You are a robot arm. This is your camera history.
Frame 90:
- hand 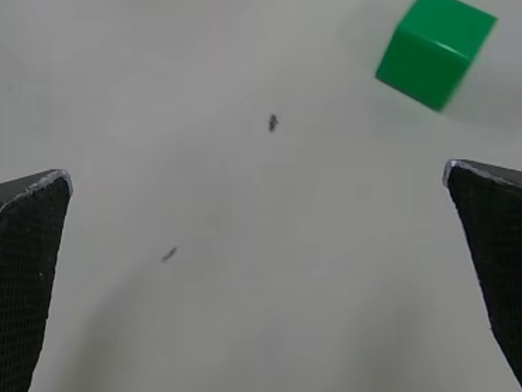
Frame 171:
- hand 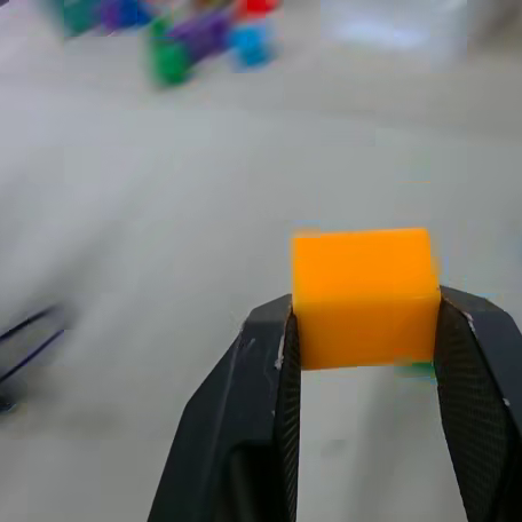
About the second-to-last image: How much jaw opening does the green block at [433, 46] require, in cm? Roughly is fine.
The green block at [433, 46]: about 3 centimeters.
